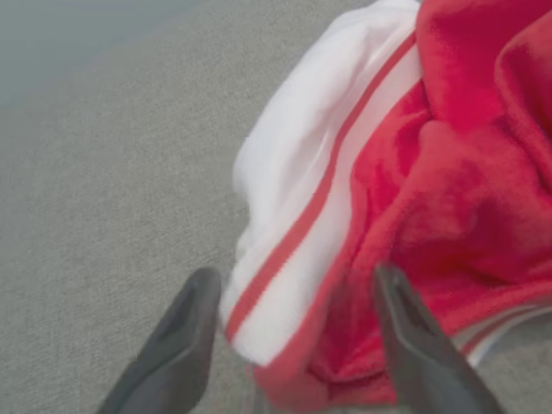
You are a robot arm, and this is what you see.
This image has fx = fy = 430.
| depth gap point (340,106) vs point (440,172) (cm) | 2.4 |
| nearest to cam (point (341,377)|point (15,127)) | point (341,377) |
| point (205,165) range from camera (cm) | 19.6 |
| point (516,406) camera range (cm) | 10.4 |
